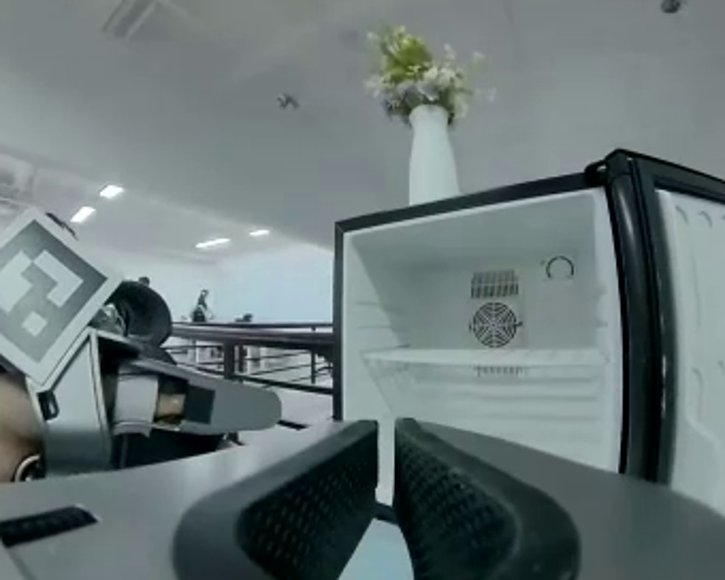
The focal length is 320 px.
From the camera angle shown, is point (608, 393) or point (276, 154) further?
point (276, 154)

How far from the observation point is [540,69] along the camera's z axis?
2422mm

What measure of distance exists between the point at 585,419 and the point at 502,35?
123.68 inches

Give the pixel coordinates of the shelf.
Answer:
[482,359]

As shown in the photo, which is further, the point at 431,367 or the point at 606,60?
the point at 606,60

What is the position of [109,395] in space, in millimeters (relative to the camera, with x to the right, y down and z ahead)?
(-119, 51, 131)

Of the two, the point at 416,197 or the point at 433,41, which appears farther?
the point at 433,41

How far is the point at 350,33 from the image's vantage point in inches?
92.51

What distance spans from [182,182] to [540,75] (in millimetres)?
3925

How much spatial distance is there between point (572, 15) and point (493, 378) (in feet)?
10.283

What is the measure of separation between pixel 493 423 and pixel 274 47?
3.228 metres

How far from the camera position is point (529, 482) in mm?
65

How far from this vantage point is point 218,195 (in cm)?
351.1

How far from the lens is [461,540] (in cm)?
7.0

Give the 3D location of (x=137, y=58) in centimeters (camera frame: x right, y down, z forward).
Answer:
(-208.1, -202.1, 219.0)

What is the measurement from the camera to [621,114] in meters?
2.517

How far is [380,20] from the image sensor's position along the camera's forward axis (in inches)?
87.22

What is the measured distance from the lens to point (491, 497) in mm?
62

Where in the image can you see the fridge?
(706, 335)
